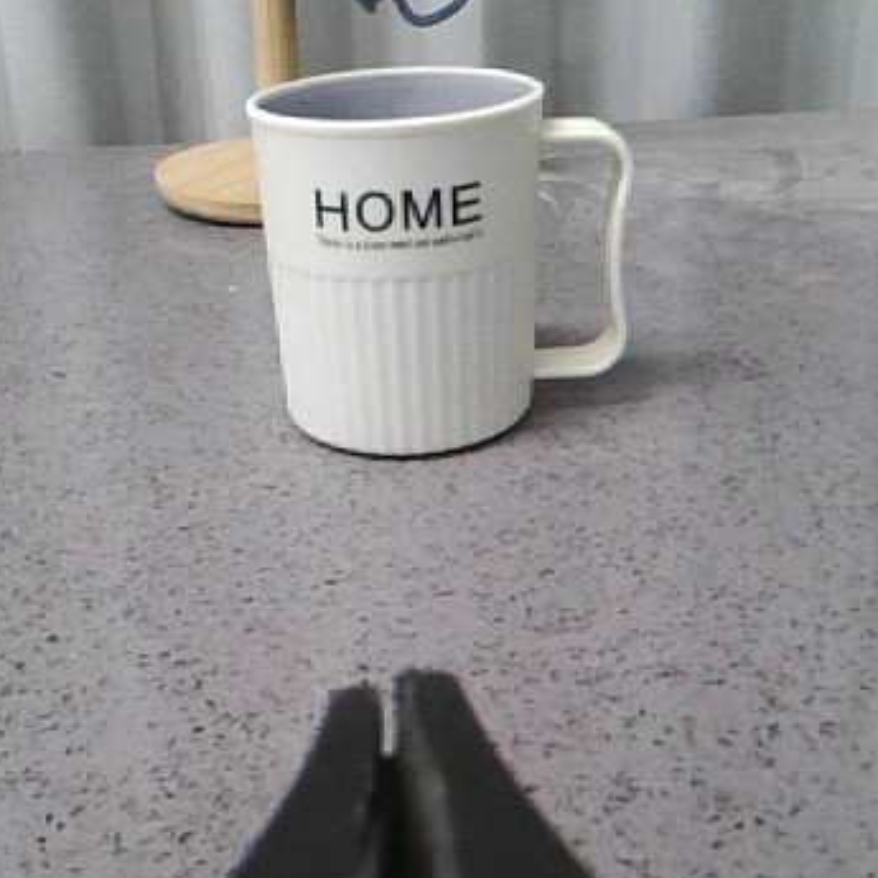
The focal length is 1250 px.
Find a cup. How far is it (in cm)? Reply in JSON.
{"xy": [405, 265], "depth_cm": 33.2}
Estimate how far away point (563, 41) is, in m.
0.753
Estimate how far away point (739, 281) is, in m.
0.482
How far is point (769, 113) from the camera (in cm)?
77.5
